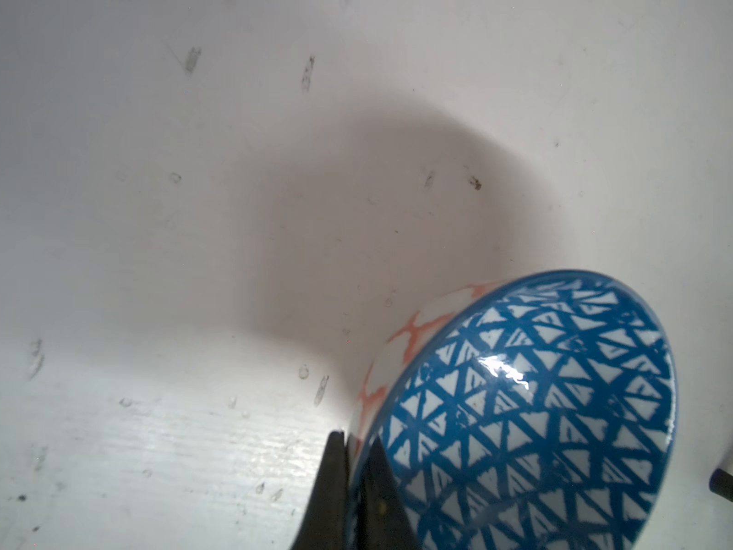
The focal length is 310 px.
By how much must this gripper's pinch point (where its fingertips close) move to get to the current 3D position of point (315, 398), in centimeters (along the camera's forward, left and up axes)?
(3.5, 1.6, 0.1)

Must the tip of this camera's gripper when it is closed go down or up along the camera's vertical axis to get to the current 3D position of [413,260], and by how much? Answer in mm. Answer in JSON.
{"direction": "up", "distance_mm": 55}

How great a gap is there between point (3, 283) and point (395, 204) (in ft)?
0.449

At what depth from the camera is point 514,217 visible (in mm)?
151

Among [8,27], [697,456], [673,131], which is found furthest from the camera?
[697,456]

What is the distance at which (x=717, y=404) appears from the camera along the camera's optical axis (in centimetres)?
22.2

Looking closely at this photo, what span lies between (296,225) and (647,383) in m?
0.143

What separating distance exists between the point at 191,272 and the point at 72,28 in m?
0.079

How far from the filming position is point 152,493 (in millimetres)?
114

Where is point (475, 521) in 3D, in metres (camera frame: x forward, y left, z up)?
(0.125, -0.042, -0.090)

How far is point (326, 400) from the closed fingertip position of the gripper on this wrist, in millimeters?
39

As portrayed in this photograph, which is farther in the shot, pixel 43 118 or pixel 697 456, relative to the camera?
pixel 697 456

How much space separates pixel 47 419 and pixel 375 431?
114 millimetres

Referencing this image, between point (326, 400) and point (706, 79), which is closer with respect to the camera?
point (326, 400)

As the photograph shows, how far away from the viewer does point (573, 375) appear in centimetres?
13.0

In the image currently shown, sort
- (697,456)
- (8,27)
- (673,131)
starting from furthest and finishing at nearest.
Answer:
1. (697,456)
2. (673,131)
3. (8,27)

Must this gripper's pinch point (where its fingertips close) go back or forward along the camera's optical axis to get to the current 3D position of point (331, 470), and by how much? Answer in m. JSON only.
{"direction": "back", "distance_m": 0.018}

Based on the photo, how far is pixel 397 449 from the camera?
0.405 feet

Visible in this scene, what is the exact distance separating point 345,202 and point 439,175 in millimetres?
44

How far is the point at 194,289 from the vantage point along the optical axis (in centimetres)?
11.0

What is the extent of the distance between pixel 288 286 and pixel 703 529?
0.334 meters

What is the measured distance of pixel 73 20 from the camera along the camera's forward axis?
9.0cm

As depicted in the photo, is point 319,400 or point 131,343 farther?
point 319,400

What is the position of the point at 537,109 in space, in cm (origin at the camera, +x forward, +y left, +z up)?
(14.9, -8.0, 7.3)

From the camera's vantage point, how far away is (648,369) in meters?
0.121

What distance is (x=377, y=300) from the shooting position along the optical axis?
0.439ft

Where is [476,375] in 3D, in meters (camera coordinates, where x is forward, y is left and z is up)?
(0.134, -0.046, -0.039)
